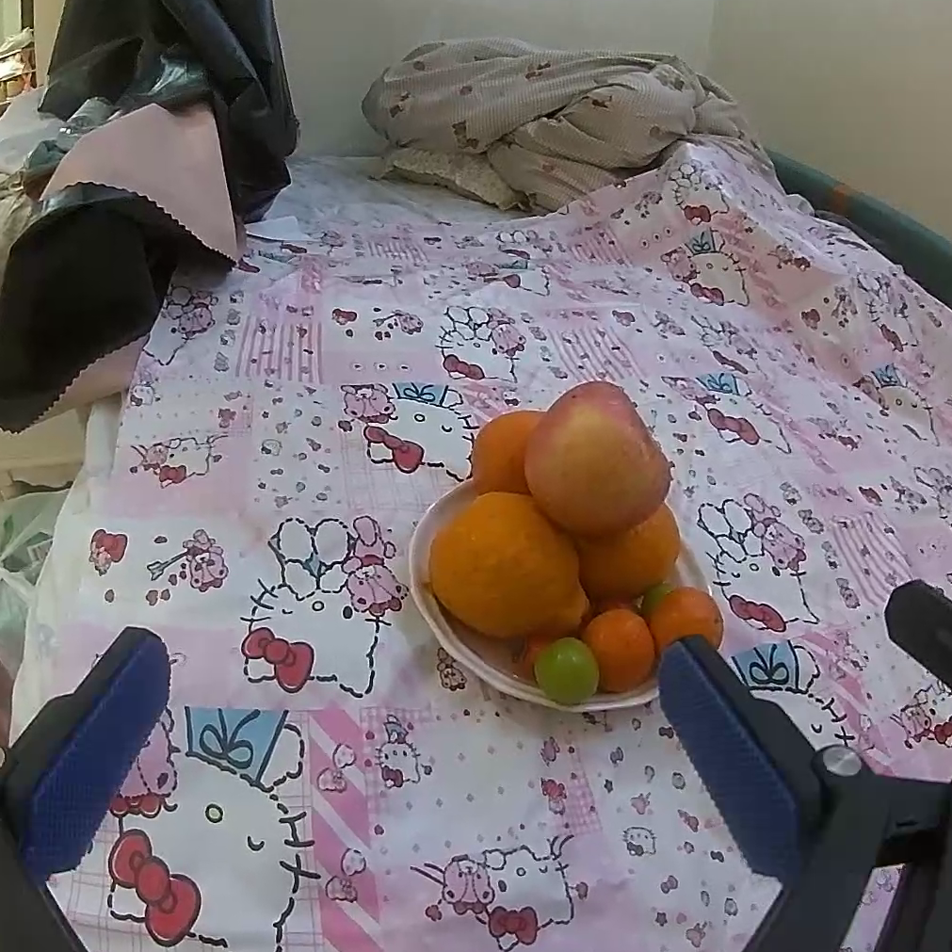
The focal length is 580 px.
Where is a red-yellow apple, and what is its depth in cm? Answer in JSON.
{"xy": [596, 464], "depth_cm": 27.7}
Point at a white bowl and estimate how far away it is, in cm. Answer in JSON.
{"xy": [491, 663], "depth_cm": 30.9}
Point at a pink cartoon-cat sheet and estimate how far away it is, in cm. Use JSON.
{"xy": [596, 354], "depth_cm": 60.2}
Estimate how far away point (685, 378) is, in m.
0.57
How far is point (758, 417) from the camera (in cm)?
51.7
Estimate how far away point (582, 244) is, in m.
0.88
